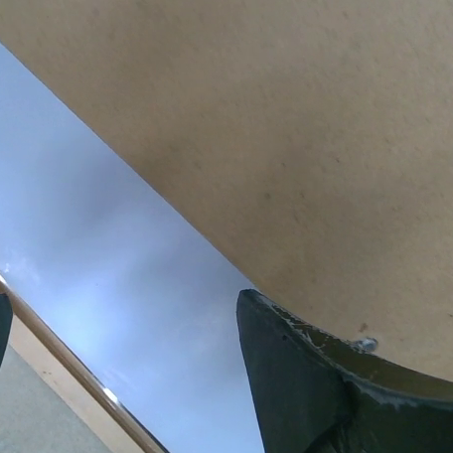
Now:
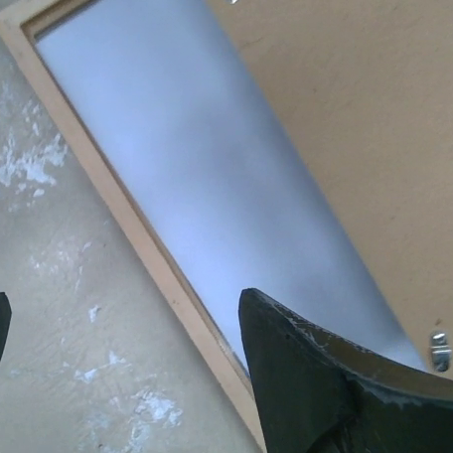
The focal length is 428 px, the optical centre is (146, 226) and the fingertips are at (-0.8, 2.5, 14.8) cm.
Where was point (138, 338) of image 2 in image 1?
[16, 414]
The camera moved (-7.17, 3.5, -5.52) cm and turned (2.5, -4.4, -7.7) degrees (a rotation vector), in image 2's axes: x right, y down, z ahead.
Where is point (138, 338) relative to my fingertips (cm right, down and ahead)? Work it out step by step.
Match in image 1: (16, 414)
Lens distortion: small
Corrected for the turn = (16, 414) rotated by (-2.5, 4.4, 7.7) degrees = (24, 415)
Disparity in x = 24 − 138 = -114 px
Pixels from centre = 24 − 146 = -122 px
Depth = (focal length × move right − pixels from centre × move ahead) ÷ disparity = (428 × (-7.17) − (-122) × (-5.52)) ÷ (-114) = (-3068.76 − 673.44) ÷ (-114) = -3742.2 ÷ (-114) = 32.8 cm
Right of the camera = (x − centre x) × depth ÷ focal length = (138 − 146) × 32.8 ÷ 428 = -0.6 cm
Down from the camera = (y − centre y) × depth ÷ focal length = (338 − 226) × 32.8 ÷ 428 = 8.6 cm
Offset = (right, down, depth) − fingertips = (-0.6, 8.6, 32.8) − (-0.8, 2.5, 14.8) = (0.2, 6.1, 18.0) cm
Between the fingers? no
